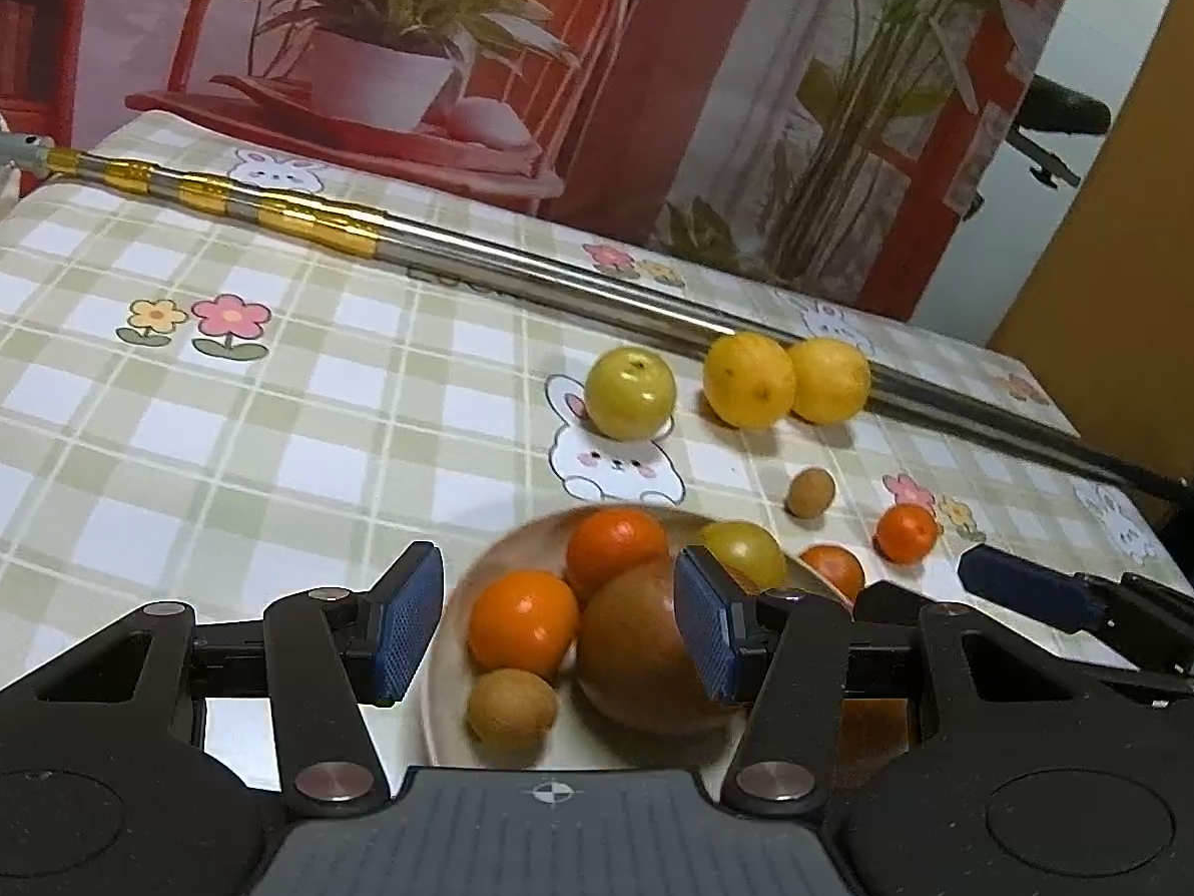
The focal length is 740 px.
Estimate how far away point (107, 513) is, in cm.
23.6
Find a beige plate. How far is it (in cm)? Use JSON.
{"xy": [581, 740], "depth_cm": 22.6}
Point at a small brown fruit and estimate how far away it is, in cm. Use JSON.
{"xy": [809, 495], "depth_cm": 36.8}
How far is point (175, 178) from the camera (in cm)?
41.3
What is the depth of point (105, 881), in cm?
4.0
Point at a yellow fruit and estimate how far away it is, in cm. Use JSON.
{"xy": [748, 378], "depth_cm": 39.6}
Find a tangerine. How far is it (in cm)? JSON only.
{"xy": [526, 617], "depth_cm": 22.4}
